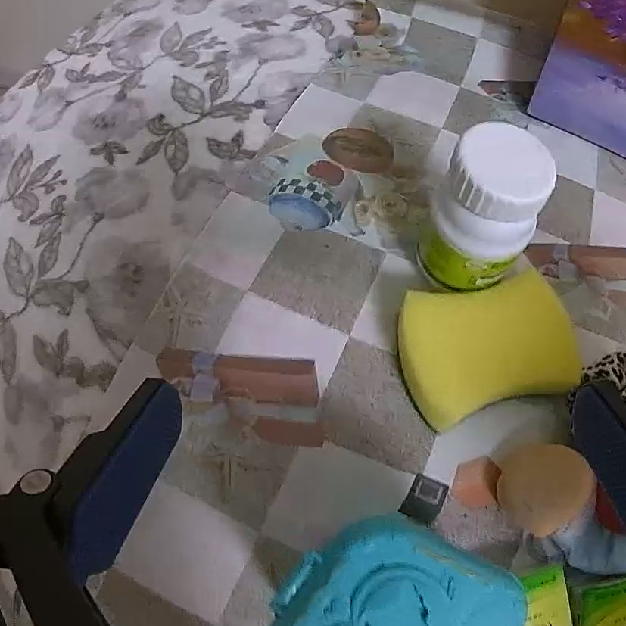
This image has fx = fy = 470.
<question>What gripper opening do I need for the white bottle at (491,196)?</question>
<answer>5.2cm</answer>
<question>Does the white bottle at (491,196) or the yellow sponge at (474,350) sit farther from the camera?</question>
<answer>the yellow sponge</answer>
